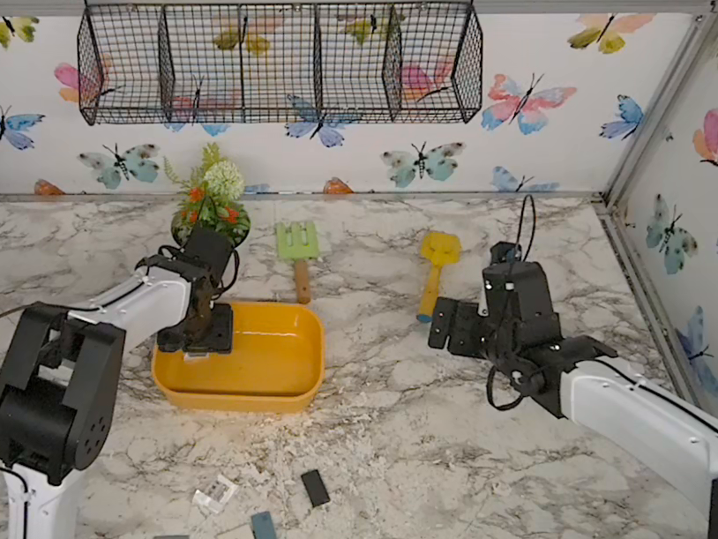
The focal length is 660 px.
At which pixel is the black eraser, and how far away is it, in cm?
(311, 479), 89.7 cm
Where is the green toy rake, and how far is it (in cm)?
(297, 242), 117.1 cm
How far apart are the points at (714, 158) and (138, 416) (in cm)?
94.1
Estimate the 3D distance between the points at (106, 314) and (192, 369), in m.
0.419
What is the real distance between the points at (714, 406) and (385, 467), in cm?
53.4
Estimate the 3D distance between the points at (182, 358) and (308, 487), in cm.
26.7
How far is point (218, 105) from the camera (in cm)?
111.5
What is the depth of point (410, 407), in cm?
97.0
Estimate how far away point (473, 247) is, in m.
1.161
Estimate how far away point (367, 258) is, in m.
1.153
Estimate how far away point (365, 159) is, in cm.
122.6
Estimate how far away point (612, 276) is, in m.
1.132
